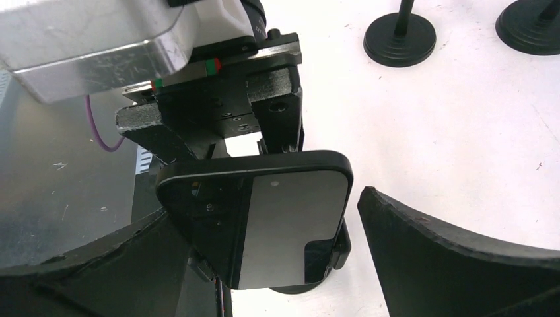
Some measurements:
Input: What's the z-distance of the surface at (490, 191) from the camera?
Output: about 35.0 centimetres
Input: how far away is the surface at (185, 257) from the camera in this shot
Output: about 12.9 centimetres
Input: The surface at (18, 246): how much farther than the surface at (339, 296)?
Output: about 10.3 centimetres
Input: Next: the surface at (354, 197) or the surface at (290, 104), which is closer to the camera?
Output: the surface at (290, 104)
Input: Determine the distance from the surface at (427, 142) to the surface at (490, 191).
Output: about 9.5 centimetres
Input: How far does the camera sit from the surface at (427, 142)?
Output: about 39.2 centimetres
Input: So how far is the surface at (18, 246) from the surface at (354, 197)?
Output: about 50.5 centimetres
